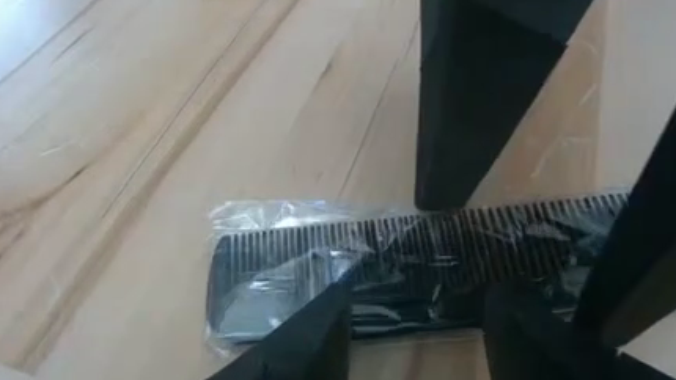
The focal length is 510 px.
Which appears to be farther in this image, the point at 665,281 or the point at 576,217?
the point at 576,217

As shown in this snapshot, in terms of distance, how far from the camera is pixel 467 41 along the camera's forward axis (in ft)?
0.354

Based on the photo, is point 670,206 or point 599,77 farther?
point 599,77

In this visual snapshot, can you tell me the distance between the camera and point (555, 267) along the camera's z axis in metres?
0.130

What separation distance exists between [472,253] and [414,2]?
114 millimetres

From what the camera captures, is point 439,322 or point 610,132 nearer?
point 439,322

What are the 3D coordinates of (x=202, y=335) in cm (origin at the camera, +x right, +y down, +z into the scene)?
(-3.5, 3.8, 13.3)

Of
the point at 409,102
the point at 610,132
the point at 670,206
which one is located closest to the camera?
the point at 670,206

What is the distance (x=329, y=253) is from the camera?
0.463 feet

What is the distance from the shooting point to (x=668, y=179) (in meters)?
0.074

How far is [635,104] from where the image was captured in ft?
0.512

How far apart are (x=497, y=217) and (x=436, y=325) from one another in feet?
0.122

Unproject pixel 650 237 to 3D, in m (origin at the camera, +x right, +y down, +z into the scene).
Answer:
(0.051, 0.008, 0.078)

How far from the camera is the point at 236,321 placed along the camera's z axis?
0.133 meters

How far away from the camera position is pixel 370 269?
13.7 cm

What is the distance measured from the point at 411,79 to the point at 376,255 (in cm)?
7.1

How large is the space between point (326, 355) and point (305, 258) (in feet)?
0.217

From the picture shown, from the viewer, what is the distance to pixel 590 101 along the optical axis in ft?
0.525

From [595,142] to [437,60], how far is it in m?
0.071

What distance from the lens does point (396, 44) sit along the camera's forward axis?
190mm

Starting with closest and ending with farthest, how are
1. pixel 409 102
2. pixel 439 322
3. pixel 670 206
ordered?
pixel 670 206
pixel 439 322
pixel 409 102

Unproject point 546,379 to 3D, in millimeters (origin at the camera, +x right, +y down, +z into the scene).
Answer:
(31, 28, 72)

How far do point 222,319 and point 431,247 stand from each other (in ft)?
0.194
